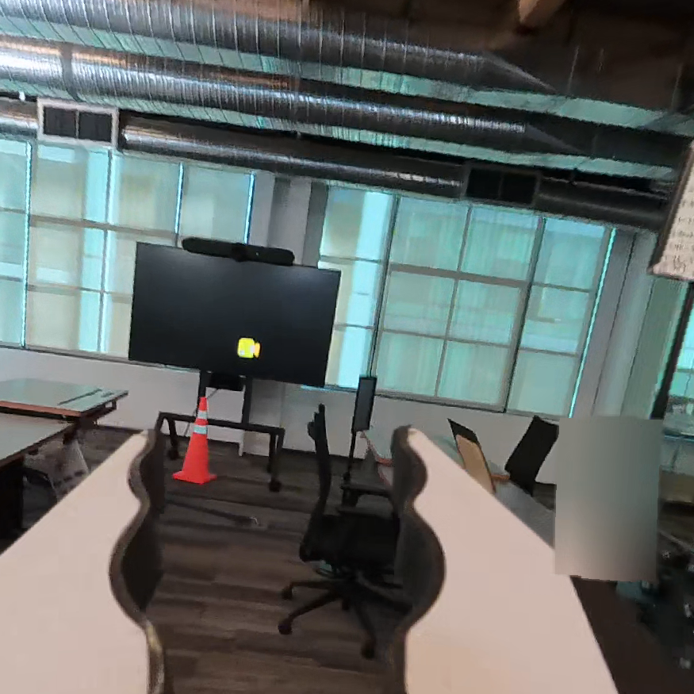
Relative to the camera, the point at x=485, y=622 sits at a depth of 0.08 m.
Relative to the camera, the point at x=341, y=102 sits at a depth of 4.79 m.
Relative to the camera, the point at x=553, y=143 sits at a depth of 4.95 m.
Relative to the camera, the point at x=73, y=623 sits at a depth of 0.07 m.
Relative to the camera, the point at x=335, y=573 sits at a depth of 3.45 m.
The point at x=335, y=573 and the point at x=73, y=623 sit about 3.62 m from each other.
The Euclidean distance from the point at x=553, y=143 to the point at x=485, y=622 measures 5.22 m.
